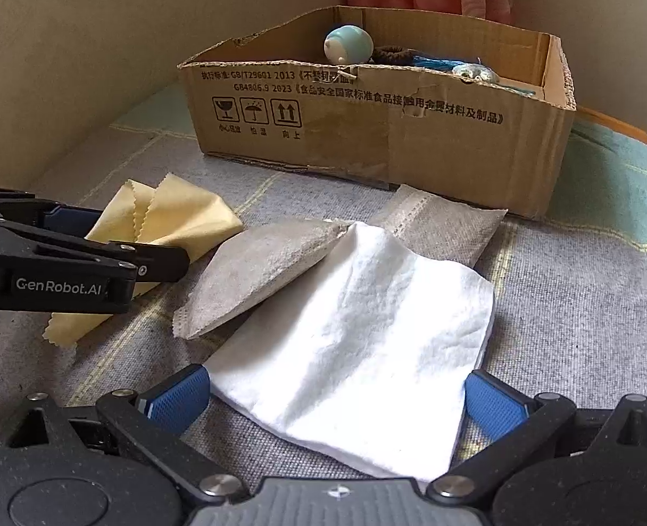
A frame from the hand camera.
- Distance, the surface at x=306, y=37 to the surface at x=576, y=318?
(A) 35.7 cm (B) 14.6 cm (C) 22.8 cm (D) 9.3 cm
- A
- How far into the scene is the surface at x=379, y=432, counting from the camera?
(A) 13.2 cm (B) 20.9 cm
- A
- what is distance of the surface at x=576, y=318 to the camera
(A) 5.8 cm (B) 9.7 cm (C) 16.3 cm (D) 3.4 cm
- C
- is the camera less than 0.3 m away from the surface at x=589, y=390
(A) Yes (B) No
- A
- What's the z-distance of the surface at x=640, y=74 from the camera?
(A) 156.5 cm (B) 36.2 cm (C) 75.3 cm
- C
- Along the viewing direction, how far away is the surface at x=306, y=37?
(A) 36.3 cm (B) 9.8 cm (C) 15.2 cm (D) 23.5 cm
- A
